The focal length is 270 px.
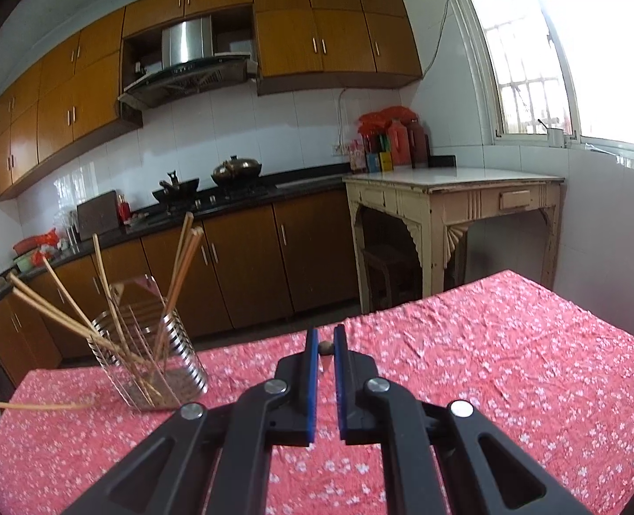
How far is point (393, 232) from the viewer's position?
1.457 metres

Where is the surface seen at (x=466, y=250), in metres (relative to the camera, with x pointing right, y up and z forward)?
(0.959, 0.051, 1.555)

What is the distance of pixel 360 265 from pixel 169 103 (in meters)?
1.694

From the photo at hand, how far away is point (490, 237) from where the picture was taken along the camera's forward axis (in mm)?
1316

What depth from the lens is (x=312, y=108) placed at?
1711 mm

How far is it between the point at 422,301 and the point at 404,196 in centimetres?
40.7

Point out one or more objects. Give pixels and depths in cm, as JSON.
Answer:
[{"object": "cream side table", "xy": [454, 201], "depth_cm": 65.5}]

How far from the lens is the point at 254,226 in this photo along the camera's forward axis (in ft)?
4.345

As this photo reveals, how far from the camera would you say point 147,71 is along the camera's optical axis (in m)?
1.319

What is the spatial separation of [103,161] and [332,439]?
7.180 feet

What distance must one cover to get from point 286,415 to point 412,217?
0.760 meters

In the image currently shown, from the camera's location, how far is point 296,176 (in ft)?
5.957

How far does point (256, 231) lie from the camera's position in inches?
52.56

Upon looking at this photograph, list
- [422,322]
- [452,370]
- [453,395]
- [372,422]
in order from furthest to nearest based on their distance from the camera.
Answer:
[422,322]
[452,370]
[453,395]
[372,422]

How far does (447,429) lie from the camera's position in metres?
0.059

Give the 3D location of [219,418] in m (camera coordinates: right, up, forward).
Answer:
(-0.030, -0.048, 0.068)

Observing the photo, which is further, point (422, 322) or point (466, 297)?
point (466, 297)

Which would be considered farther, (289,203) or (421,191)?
(289,203)
